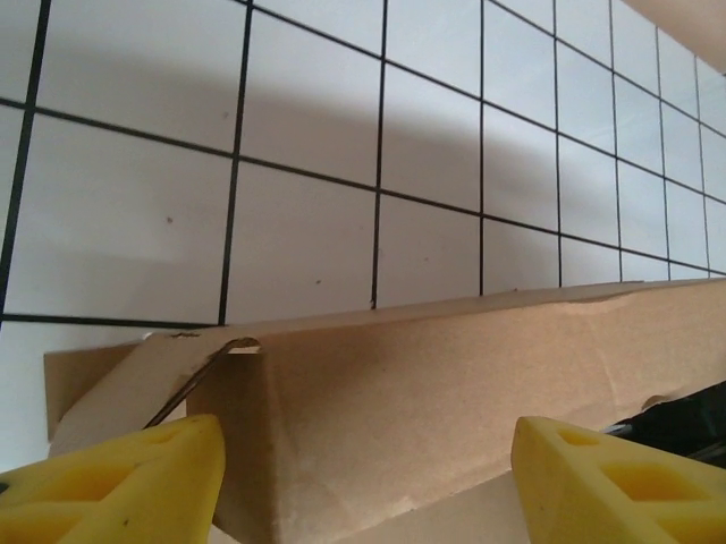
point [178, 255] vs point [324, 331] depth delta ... 13.8 cm.
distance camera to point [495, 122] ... 38.3 cm.
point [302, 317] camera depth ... 27.5 cm.
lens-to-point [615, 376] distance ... 16.4 cm.
